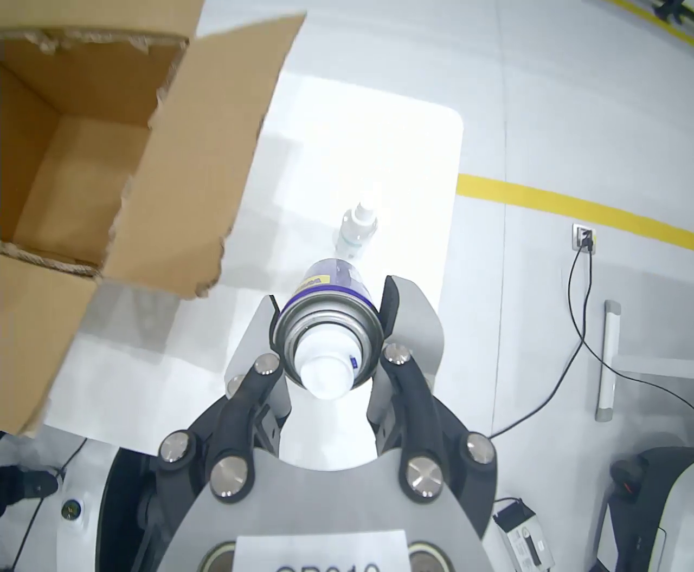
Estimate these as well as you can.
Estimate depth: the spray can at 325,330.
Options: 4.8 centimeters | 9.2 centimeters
9.2 centimeters
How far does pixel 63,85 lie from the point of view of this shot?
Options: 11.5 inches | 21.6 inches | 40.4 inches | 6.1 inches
11.5 inches
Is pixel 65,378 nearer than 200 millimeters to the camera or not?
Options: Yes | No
No
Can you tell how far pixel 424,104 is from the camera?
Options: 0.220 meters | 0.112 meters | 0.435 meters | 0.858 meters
0.435 meters
